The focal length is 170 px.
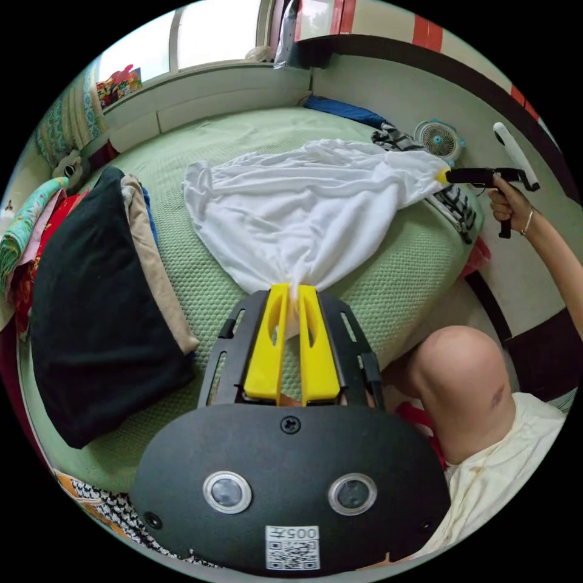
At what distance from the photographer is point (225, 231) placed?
20.6cm

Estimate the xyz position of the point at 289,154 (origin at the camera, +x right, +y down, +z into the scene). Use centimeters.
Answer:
(-1.1, -30.5, 29.4)

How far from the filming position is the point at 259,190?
0.244m

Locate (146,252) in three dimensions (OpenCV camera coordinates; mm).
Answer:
(-167, -50, 146)

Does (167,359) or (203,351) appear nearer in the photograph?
(167,359)

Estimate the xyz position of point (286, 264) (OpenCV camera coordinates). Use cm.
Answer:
(-0.9, -3.6, 19.1)

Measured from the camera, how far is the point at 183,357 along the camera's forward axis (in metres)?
0.131

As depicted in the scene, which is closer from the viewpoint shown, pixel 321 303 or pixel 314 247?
pixel 321 303

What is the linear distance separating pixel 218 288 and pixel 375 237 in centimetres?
21.4

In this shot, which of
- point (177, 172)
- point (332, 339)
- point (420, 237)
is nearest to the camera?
point (332, 339)

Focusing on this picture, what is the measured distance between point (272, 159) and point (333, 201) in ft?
0.576

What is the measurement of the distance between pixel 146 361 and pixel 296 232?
0.220 meters

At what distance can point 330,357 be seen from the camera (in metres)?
0.076

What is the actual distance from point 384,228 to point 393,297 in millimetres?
105

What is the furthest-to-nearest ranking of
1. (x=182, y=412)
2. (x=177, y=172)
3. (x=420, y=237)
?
(x=177, y=172), (x=420, y=237), (x=182, y=412)

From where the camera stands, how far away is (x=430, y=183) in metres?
0.265

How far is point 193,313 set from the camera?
0.173 meters

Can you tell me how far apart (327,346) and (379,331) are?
0.134 meters

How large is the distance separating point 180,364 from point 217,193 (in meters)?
0.258

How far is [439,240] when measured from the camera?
0.243 metres

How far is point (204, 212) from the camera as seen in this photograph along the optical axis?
224mm

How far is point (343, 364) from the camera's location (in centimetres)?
7.2

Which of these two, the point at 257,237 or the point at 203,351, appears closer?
the point at 203,351
